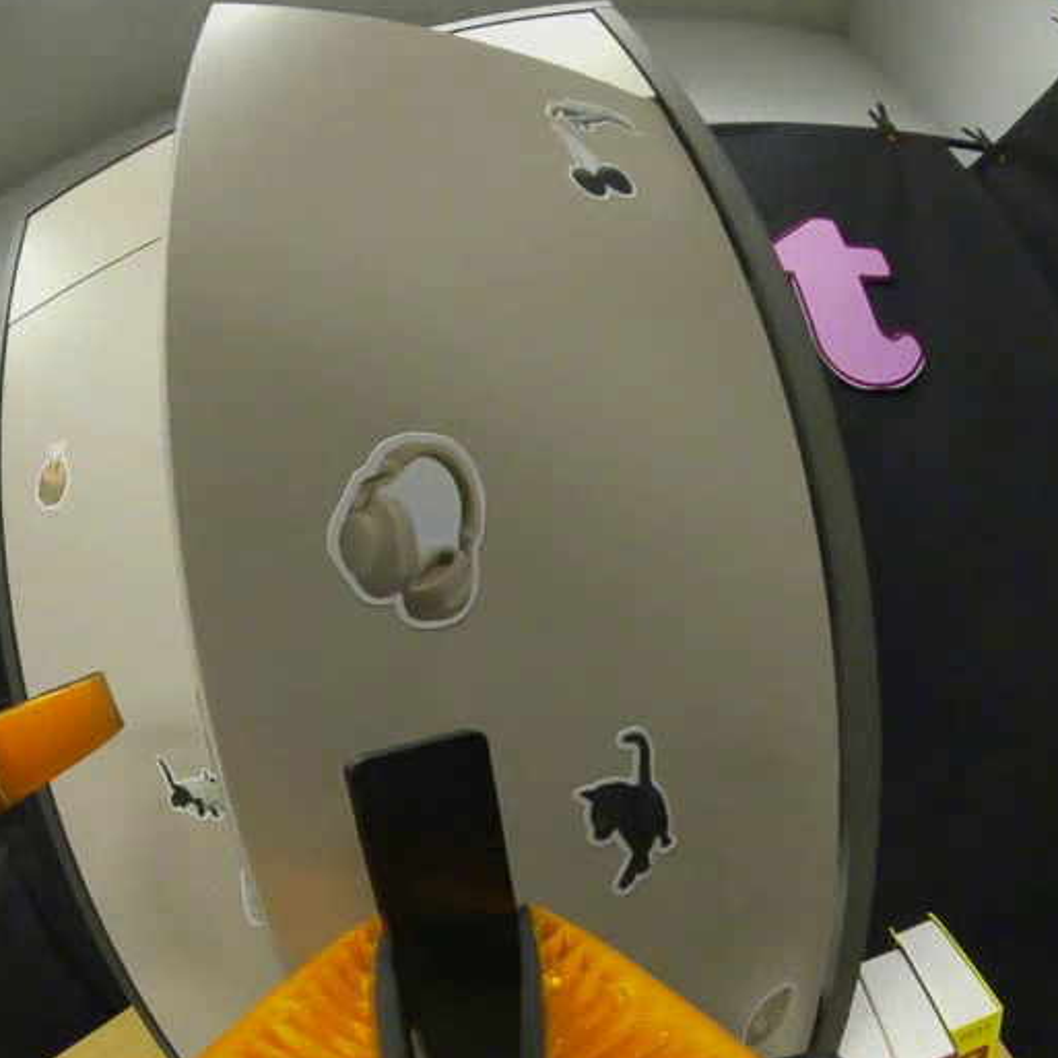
How much is the width of the headphone sticker near 403,576? I need it in cm. A rough figure will do.
4 cm
Please report the distance between the lens and the cat sticker near 623,803. I need it in cm. A rough figure will do.
19 cm
Find the distance between the headphone sticker near 403,576 and the cat sticker near 623,803. I need it in cm. A rough figure will do.
11 cm
